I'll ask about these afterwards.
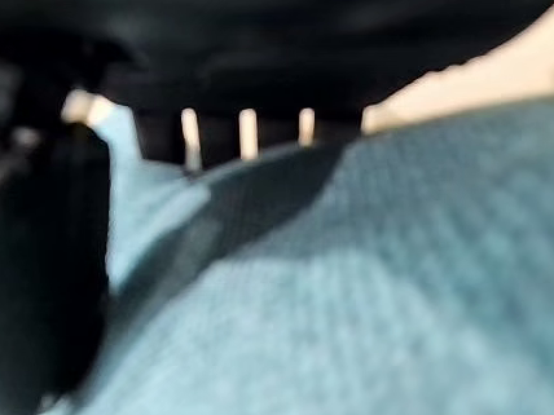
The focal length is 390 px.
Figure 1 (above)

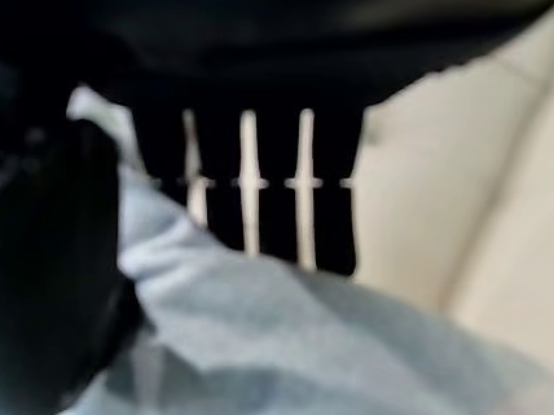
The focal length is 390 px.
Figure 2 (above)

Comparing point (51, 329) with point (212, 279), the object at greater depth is point (212, 279).
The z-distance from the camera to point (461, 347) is 121 mm.
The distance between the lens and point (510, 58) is 475 mm.
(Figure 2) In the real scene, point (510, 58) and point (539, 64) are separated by 34 mm, point to point.
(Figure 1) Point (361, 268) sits 72 mm from the camera.
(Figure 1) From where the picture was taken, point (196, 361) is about 78 mm away.
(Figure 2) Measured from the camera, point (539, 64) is 472 mm away.
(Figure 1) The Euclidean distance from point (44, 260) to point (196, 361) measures 35 mm.
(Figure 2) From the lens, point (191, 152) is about 117 mm away.
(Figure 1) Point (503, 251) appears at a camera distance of 62 mm.
